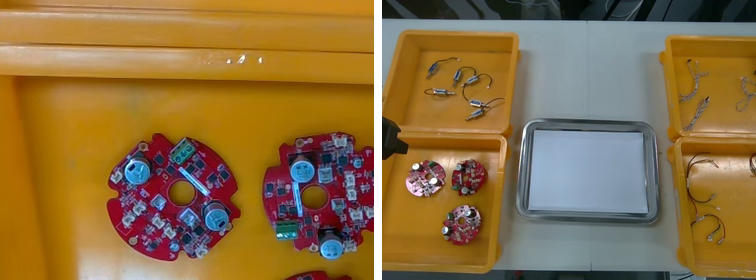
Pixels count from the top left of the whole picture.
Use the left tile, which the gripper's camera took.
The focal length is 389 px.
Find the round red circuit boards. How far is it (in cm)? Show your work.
Location: (172, 197)
Opposite edges: (127, 154), (217, 244)
Apparent span = √((217 − 127)² + (244 − 154)²) = 127 px
Physical span ≈ 9.2 cm
Depth = focal length × physical span ÷ apparent span = 389 × 9.2 ÷ 127 = 28.2 cm
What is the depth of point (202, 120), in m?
0.27
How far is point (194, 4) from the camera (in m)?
0.24
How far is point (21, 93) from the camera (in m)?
0.26
